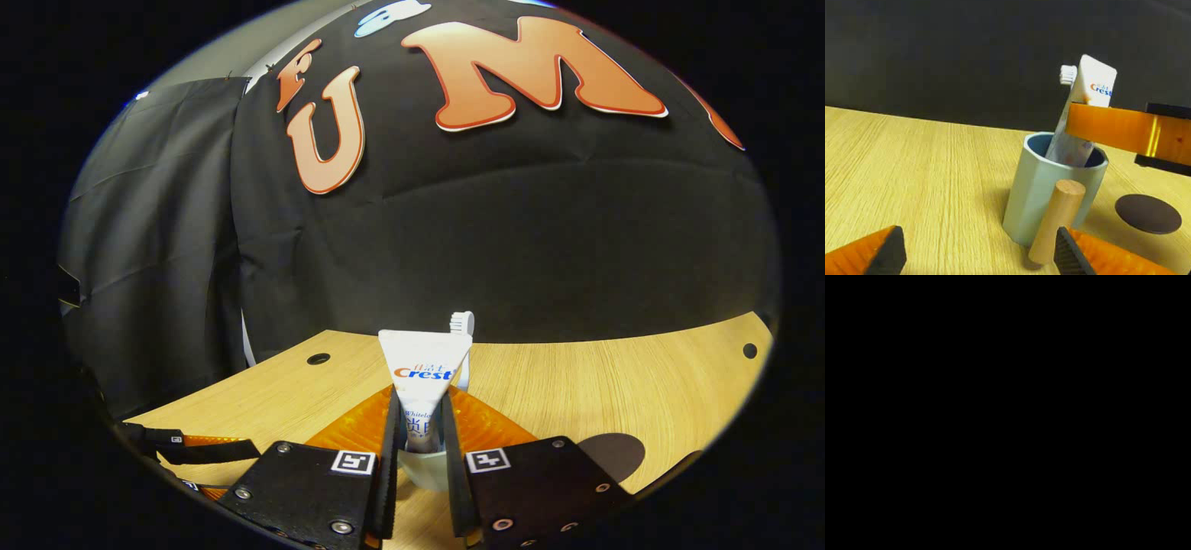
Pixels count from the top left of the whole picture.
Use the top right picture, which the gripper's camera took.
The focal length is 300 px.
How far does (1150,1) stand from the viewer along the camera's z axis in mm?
456

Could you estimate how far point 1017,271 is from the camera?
0.24m

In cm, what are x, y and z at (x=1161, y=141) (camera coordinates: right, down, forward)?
(9.6, 0.5, 16.7)

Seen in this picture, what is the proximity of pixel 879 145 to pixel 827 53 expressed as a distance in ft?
0.72

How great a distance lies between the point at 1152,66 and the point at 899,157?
503 mm

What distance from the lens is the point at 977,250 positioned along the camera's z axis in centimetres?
26.0

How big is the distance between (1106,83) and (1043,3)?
0.934 feet

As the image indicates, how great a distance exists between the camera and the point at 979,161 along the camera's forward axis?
0.43m

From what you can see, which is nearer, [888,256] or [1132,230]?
[888,256]

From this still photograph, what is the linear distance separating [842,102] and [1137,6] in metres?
0.59

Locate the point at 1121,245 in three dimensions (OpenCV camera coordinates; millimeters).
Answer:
(128, 140, 295)

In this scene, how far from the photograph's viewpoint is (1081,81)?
0.23m

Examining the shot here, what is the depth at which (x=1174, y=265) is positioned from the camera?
26.4 centimetres

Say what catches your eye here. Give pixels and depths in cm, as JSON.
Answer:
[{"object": "desk", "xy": [827, 190], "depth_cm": 28.4}, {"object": "cup", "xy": [1043, 189], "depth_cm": 24.6}, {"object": "dark round coaster", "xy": [1148, 214], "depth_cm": 35.9}]

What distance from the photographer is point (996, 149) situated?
47.3 centimetres

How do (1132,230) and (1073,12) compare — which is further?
(1073,12)

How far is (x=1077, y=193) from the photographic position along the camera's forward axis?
19.6cm

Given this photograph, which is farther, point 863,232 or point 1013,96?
point 1013,96
